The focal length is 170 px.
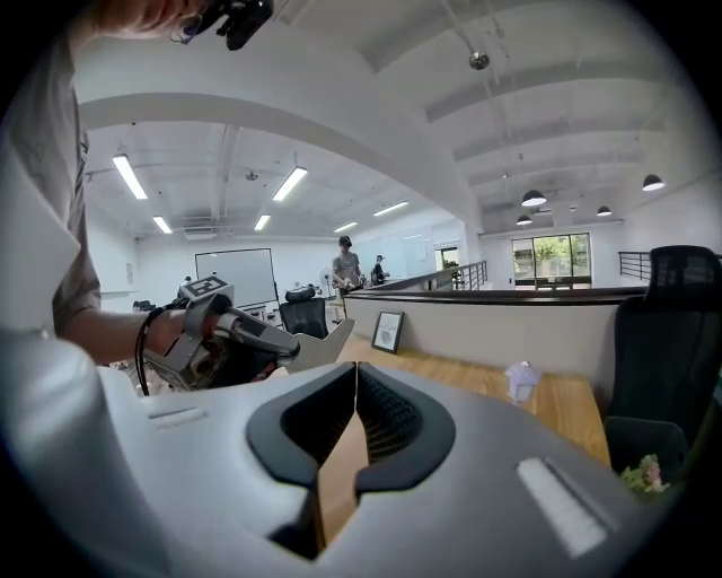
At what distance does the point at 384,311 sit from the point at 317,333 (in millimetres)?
1141

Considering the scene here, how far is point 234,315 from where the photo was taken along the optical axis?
0.636 feet

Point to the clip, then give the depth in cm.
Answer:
(322, 343), 23.8 cm

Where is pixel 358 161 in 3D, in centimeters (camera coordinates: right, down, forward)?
(-0.9, -115.9, 143.2)

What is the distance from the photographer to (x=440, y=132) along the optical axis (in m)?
2.41

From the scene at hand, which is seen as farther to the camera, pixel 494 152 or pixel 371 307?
pixel 494 152

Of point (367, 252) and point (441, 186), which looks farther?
point (367, 252)

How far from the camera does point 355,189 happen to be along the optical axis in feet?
14.99

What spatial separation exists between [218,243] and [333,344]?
639.6 centimetres

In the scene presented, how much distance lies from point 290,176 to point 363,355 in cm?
294.7

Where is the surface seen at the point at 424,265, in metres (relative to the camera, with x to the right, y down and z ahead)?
(2.100, -0.547, 5.226)

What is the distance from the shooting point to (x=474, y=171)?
137.86 inches

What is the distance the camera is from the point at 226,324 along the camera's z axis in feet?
0.59

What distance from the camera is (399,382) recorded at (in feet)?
0.26

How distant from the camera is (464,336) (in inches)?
23.86

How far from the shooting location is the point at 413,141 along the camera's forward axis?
1.87m

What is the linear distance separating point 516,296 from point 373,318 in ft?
2.31

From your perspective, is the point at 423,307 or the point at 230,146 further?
the point at 230,146
